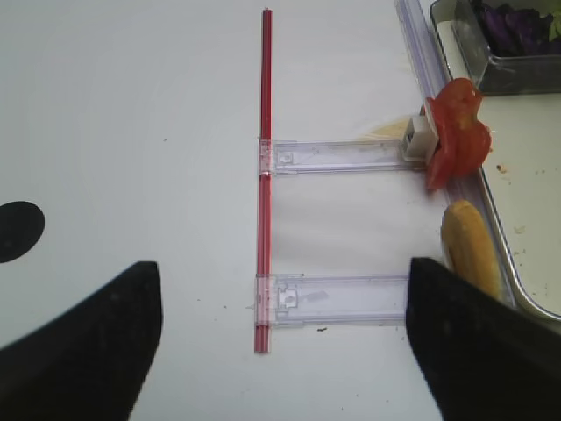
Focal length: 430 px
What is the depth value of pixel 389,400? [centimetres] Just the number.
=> 28.7
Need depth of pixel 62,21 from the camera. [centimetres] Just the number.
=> 52.0
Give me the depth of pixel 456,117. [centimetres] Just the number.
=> 33.2
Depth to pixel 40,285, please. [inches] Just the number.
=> 13.6
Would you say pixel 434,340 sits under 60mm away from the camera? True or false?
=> False.
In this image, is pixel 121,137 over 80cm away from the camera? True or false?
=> False.
